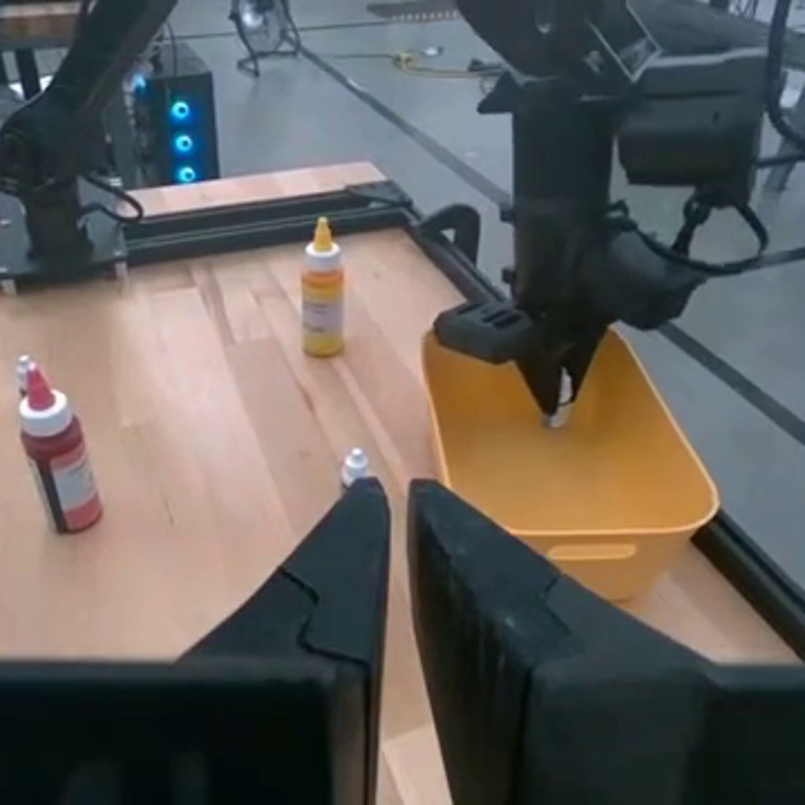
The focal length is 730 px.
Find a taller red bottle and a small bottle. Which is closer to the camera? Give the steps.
Taller red bottle: at (54, 446), depth ~ 42.6 cm
Small bottle: at (323, 276), depth ~ 58.3 cm
Comparison: 42.6 < 58.3
Closer to the camera: taller red bottle
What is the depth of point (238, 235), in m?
0.775
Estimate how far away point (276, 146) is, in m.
3.498
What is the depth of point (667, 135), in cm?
37.6
